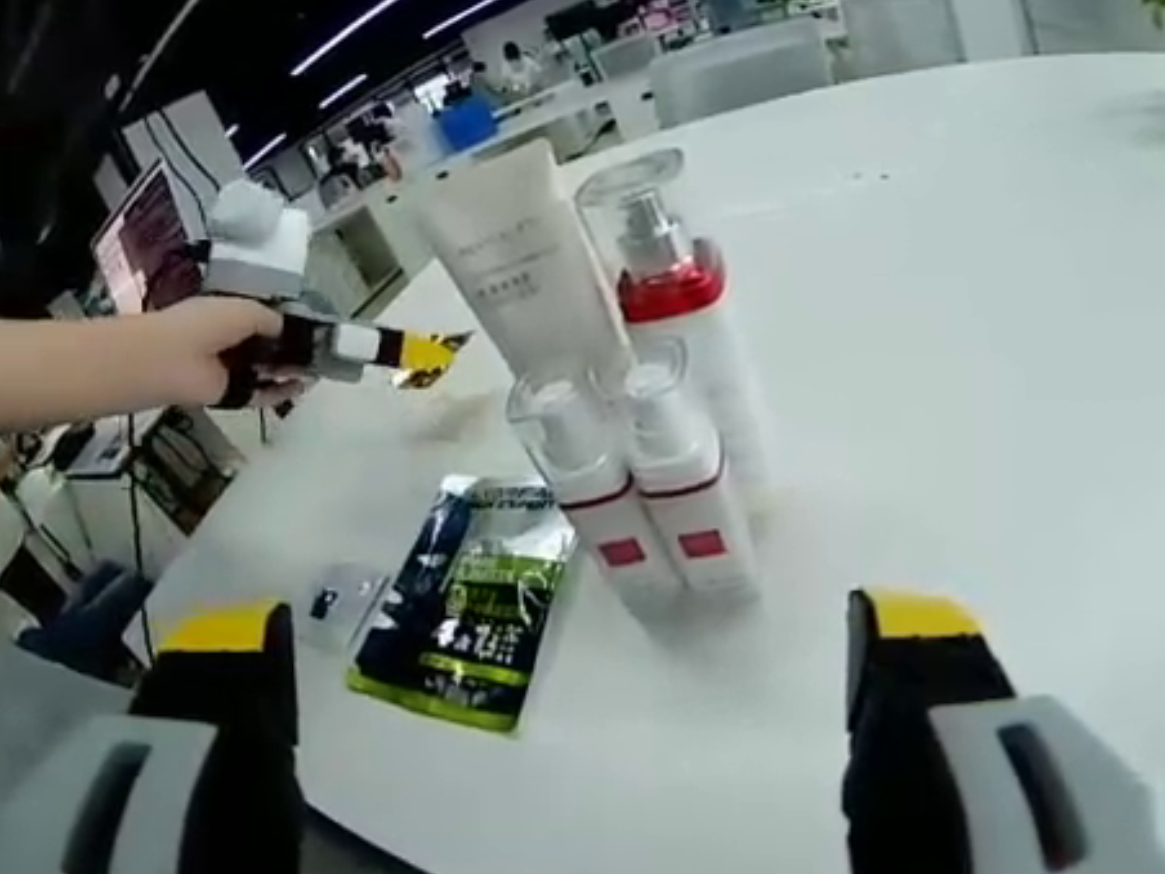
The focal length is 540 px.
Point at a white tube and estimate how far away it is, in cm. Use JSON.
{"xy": [506, 261], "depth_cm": 19.5}
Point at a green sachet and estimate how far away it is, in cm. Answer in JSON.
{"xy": [472, 604], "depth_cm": 25.8}
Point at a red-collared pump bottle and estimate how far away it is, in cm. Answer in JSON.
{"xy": [673, 300], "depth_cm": 17.7}
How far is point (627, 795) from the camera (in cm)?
15.1
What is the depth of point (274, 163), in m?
4.56
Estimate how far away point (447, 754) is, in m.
0.19
